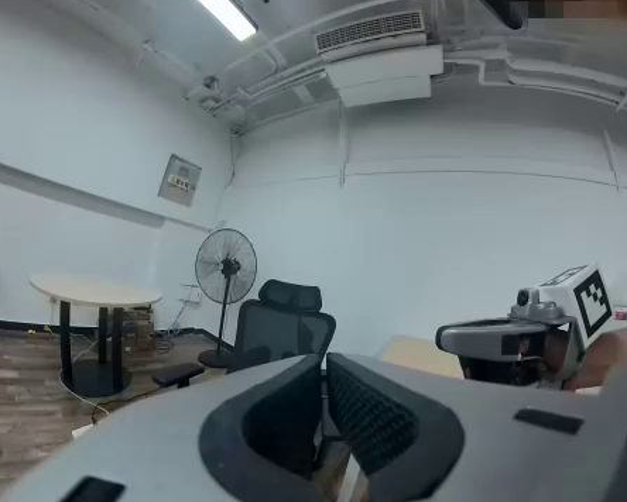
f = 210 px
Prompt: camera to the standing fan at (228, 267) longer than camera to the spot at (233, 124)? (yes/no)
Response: no

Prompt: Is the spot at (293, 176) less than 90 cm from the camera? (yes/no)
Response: no

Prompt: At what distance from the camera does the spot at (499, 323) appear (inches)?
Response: 7

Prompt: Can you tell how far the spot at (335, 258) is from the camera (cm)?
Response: 193

